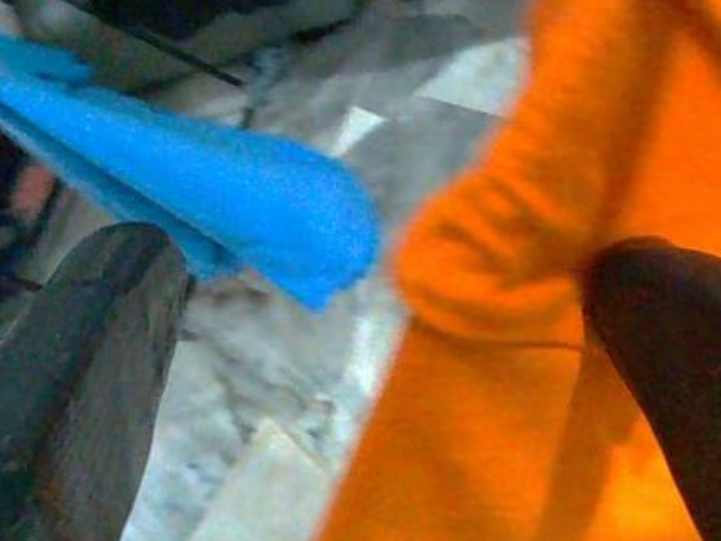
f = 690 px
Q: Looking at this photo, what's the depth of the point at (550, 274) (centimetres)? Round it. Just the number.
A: 10
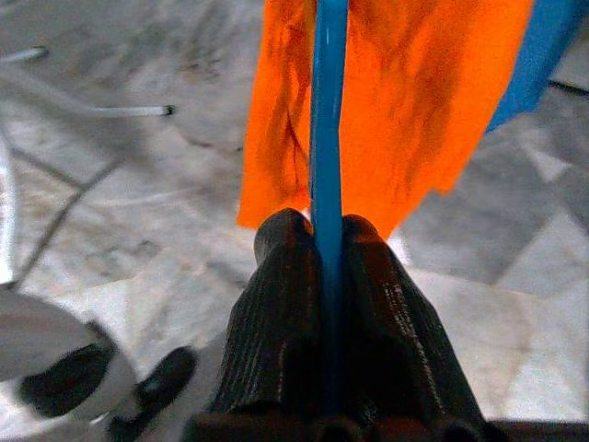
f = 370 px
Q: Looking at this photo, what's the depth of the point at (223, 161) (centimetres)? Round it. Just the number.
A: 97
